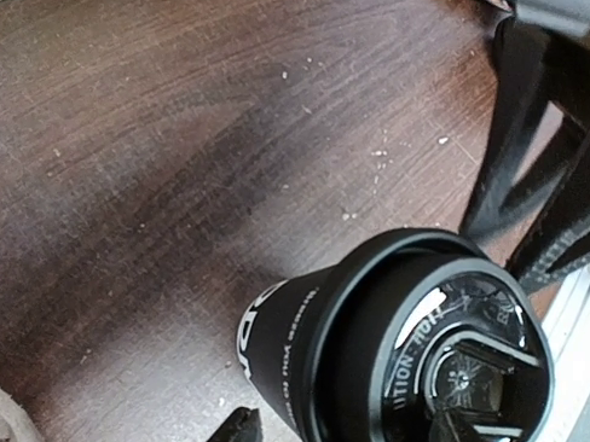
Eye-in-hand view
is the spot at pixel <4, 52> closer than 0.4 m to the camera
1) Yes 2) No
1) Yes
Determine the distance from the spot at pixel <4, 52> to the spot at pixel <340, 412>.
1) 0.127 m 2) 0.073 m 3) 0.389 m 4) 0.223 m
4) 0.223 m
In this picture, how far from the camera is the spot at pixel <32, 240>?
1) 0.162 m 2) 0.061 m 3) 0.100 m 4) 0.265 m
1) 0.162 m
